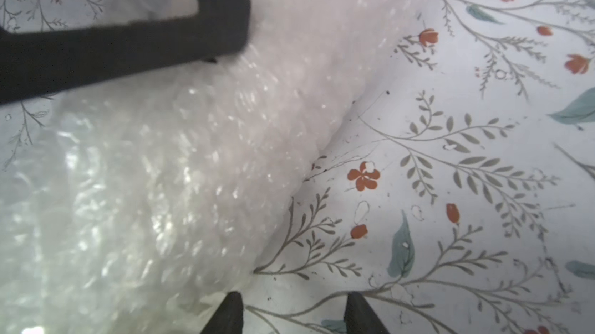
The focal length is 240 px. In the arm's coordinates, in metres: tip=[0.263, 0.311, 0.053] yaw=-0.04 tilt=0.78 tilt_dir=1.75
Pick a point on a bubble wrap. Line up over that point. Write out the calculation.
Bubble wrap: pixel (95, 263)
Spot straight below the gripper: (309, 292)
Gap right in the image ≈ -0.051 m
Gap up in the image ≈ 0.017 m
Image right, in the arm's axes = (cos(yaw), sin(yaw)) = (cos(-0.04), sin(-0.04)) = (0.999, -0.040)
Image up, in the arm's axes = (-sin(yaw), cos(yaw)) = (0.040, 0.999)
Move = gap right × image right + gap up × image up = -0.051 × (0.999, -0.040) + 0.017 × (0.040, 0.999) = (-0.050, 0.019) m
Goal = tip + move = (0.263, 0.311) + (-0.050, 0.019) = (0.213, 0.330) m
Length of the move = √((-0.050)² + 0.019²) = 0.053 m
Lined up to begin with (within 0.02 m)? 0.053 ≥ 0.02, so no
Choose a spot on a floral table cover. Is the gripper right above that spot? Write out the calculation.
Floral table cover: pixel (464, 207)
Spot straight below the gripper: (309, 292)
Gap right in the image ≈ 0.083 m
Gap up in the image ≈ 0.042 m
Image right, in the arm's axes = (cos(yaw), sin(yaw)) = (cos(-0.04), sin(-0.04)) = (0.999, -0.040)
Image up, in the arm's axes = (-sin(yaw), cos(yaw)) = (0.040, 0.999)
Move = gap right × image right + gap up × image up = 0.083 × (0.999, -0.040) + 0.042 × (0.040, 0.999) = (0.085, 0.039) m
Goal = tip + move = (0.263, 0.311) + (0.085, 0.039) = (0.348, 0.350) m
Length of the move = √(0.085² + 0.039²) = 0.094 m
Lined up (within 0.02 m)? 0.094 ≥ 0.02, so no
